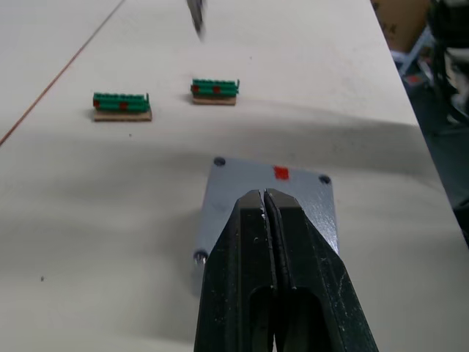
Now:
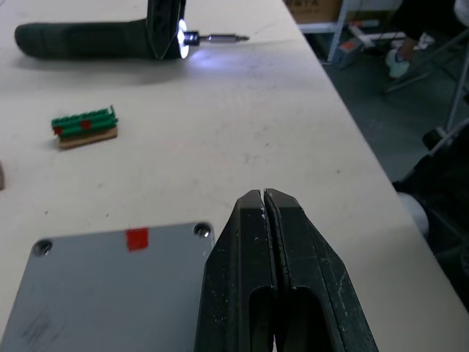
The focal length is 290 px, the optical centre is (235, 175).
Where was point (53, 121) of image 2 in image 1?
[194, 80]
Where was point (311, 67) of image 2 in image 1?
[396, 91]
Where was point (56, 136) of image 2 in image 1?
[191, 92]
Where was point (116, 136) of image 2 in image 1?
[234, 104]
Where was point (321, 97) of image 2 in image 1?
[401, 117]
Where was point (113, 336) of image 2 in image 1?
hidden
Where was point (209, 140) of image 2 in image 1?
[306, 127]
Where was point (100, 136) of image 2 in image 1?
[224, 101]
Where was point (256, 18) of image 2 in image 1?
[355, 36]
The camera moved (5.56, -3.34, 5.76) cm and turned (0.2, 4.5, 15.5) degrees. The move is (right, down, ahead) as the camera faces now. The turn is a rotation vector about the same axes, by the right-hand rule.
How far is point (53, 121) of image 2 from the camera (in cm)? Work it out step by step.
Match in image 1: (194, 80)
Lens distortion: small
With the camera's turn undone = (194, 80) rotated by (-0.2, -4.5, -15.5) degrees = (146, 97)
Parallax in x = 146 - 53 = 93 px
Pixels from centre = 146 - 235 = -89 px
Depth = (focal length * move right - pixels from centre * move ahead) / parallax = (290 * 5.56 - (-89) * 5.76) / 93 = (1612.4 - (-512.64)) / 93 = 2125.04 / 93 = 22.8 cm
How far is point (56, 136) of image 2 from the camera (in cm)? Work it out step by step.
Match in image 1: (191, 92)
Lens distortion: small
With the camera's turn undone = (191, 92) rotated by (-0.2, -4.5, -15.5) degrees = (147, 110)
Parallax in x = 147 - 56 = 91 px
Pixels from centre = 147 - 235 = -88 px
Depth = (focal length * move right - pixels from centre * move ahead) / parallax = (290 * 5.56 - (-88) * 5.76) / 91 = (1612.4 - (-506.88)) / 91 = 2119.28 / 91 = 23.3 cm
